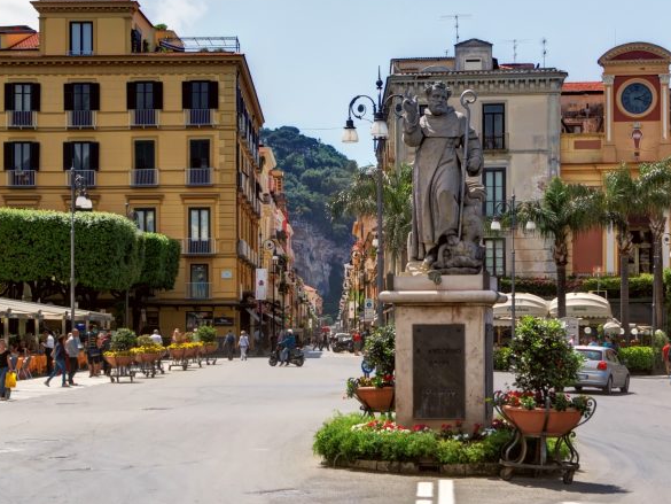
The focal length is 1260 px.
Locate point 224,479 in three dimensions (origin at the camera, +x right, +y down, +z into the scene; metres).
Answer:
(-1.28, 2.62, 14.66)

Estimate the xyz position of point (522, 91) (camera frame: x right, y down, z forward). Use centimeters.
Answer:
(989, -849, 6597)

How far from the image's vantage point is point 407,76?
6945 cm

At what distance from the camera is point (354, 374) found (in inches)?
1819

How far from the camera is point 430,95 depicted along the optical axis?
52.7 feet

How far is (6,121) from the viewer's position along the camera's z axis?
7032 centimetres

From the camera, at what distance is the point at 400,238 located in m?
60.9

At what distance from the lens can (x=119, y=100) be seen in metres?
70.2

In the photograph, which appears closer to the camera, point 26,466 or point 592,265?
point 26,466

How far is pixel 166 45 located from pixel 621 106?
27.1 metres

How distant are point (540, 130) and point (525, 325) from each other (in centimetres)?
5225

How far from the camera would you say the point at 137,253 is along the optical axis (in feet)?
201

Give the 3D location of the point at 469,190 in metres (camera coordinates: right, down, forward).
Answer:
(1.73, -0.80, 16.13)

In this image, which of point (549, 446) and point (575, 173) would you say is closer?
point (549, 446)

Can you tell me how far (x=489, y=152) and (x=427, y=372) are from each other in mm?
51089

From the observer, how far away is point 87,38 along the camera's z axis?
70195 mm

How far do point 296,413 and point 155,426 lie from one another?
11.9ft

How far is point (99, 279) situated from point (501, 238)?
2056 cm

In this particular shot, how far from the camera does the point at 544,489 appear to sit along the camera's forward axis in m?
13.4

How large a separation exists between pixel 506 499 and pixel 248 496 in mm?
2661

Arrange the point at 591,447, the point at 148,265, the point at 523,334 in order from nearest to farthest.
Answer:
the point at 523,334 < the point at 591,447 < the point at 148,265

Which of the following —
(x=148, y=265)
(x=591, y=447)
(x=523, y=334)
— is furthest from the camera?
(x=148, y=265)
